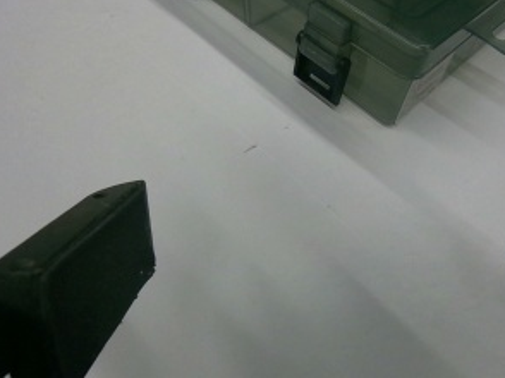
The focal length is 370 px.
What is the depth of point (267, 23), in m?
0.18
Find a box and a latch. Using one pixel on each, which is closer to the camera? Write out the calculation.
Box: at (380, 26), depth ≈ 13.6 cm
Latch: at (322, 66), depth ≈ 15.7 cm
Comparison: 13.6 < 15.7
Closer: box
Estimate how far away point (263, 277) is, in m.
0.13
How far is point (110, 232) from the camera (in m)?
0.07
